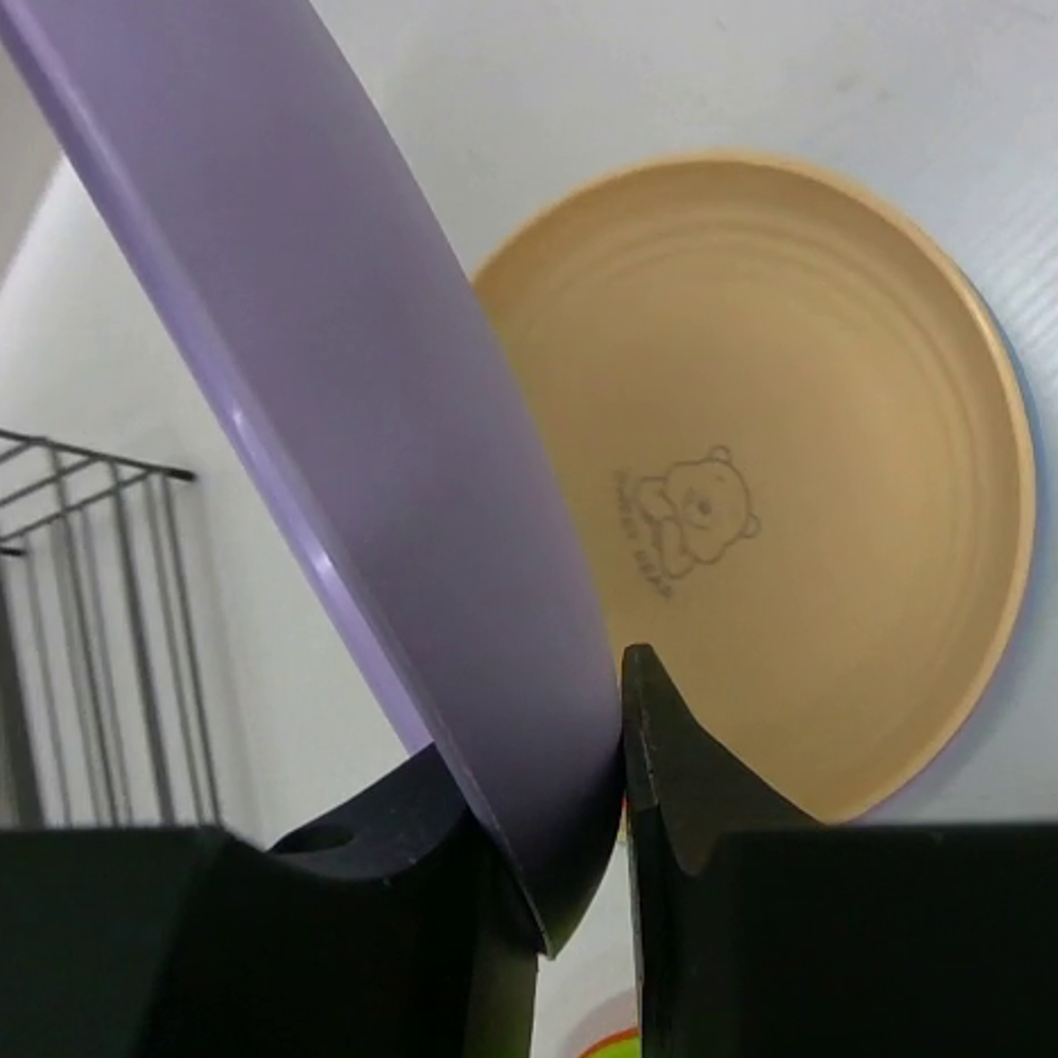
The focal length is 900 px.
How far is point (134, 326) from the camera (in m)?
0.451
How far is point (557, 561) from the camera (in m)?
0.098
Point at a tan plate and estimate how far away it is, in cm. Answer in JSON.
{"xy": [769, 385], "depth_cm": 27.1}
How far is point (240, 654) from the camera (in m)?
0.416
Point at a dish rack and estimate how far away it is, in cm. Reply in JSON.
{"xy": [46, 661], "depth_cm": 47.7}
